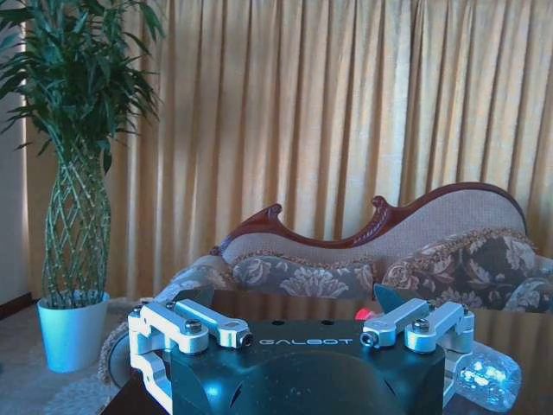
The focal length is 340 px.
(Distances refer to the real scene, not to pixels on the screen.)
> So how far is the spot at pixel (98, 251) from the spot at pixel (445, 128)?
7.7 ft
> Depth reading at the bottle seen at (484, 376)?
1.2 ft
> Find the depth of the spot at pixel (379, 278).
5.5 ft
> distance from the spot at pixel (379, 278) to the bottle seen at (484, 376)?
4.4 ft
